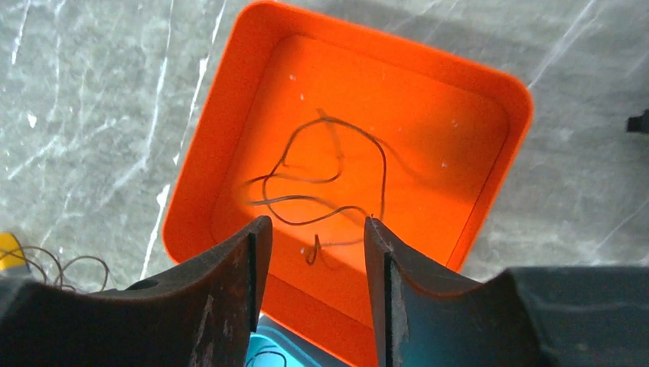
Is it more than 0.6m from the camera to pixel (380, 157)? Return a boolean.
False
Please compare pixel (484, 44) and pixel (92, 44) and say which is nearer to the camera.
Pixel (484, 44).
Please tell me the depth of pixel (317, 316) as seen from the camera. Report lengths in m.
0.228m.
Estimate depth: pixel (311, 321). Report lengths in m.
0.218m.
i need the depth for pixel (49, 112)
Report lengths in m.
0.330m.
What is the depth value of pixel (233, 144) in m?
0.264m.
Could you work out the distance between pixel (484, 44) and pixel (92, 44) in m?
0.347m.
